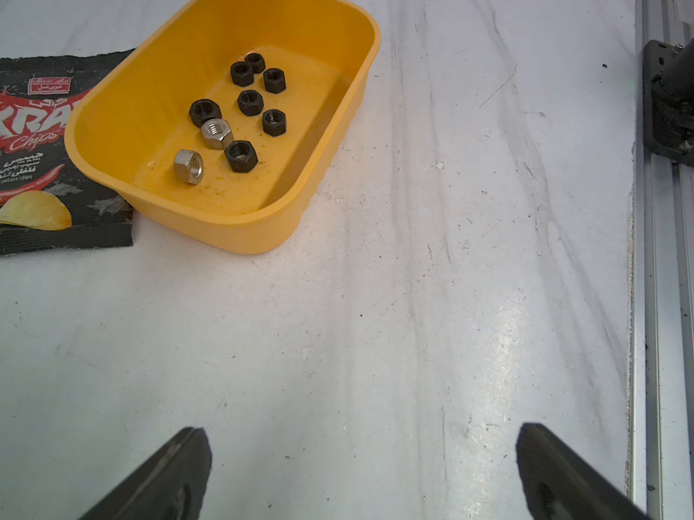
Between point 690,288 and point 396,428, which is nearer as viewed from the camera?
point 396,428

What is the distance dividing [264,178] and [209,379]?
15.2 centimetres

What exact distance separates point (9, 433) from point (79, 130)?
0.174 metres

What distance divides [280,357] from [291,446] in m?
0.051

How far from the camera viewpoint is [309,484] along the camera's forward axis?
198 mm

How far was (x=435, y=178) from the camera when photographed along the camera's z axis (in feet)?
0.980

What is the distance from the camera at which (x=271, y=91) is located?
0.313m

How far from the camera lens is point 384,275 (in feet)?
0.839

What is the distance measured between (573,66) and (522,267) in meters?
0.285

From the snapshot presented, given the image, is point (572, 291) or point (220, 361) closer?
point (220, 361)

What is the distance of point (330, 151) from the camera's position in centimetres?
24.9

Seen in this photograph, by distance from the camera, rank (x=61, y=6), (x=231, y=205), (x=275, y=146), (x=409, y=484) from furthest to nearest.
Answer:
1. (x=61, y=6)
2. (x=275, y=146)
3. (x=231, y=205)
4. (x=409, y=484)

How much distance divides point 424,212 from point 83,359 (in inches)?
10.45

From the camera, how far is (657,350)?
25.4cm

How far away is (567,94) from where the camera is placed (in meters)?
0.367

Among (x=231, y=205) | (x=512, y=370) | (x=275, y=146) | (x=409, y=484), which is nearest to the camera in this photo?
(x=409, y=484)

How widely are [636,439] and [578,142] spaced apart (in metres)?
0.260

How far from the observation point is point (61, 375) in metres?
0.208

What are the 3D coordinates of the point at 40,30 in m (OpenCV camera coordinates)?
(-0.305, -0.215, 0.323)

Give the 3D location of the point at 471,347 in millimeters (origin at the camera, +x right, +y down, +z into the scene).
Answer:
(91, 59, 240)

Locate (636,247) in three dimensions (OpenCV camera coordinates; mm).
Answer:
(259, -11, 292)

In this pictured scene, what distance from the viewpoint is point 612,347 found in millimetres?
252

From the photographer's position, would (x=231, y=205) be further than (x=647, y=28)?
No
